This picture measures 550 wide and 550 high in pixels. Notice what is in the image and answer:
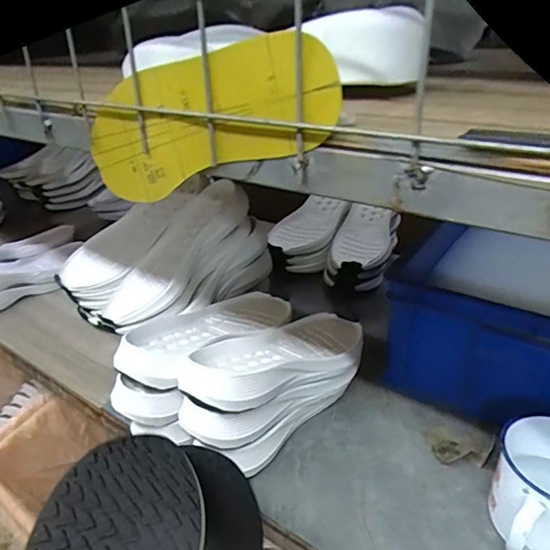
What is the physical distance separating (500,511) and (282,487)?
0.21m

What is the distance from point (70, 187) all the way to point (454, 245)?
1.00 metres

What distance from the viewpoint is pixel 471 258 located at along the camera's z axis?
69.0 centimetres

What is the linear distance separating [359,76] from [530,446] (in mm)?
397

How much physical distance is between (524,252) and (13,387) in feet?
5.19

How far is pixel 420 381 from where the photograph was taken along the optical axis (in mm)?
616

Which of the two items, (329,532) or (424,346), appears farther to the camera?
(424,346)

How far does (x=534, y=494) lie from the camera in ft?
1.32

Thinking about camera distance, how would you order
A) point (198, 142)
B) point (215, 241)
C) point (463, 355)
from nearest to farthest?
point (198, 142) → point (463, 355) → point (215, 241)

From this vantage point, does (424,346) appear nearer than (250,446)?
No

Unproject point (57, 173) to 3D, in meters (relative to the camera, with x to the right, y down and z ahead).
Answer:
(-0.554, -0.259, 1.202)

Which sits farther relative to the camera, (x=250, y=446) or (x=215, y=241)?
(x=215, y=241)

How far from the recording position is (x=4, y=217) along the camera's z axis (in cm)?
120.8

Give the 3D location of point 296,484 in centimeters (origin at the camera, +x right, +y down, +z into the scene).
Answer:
(2.4, 23.0, 51.7)

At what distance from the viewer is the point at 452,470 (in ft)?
1.72

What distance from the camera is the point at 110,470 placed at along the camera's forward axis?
344 mm

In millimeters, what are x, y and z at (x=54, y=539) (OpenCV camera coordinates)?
(-141, 169, 301)

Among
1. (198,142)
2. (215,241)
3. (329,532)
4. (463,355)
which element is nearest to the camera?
(198,142)

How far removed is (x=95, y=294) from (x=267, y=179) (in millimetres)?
546

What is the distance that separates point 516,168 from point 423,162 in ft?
0.14

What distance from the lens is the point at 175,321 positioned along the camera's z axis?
0.61 m

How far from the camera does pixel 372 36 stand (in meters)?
0.32

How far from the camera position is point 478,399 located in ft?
1.90
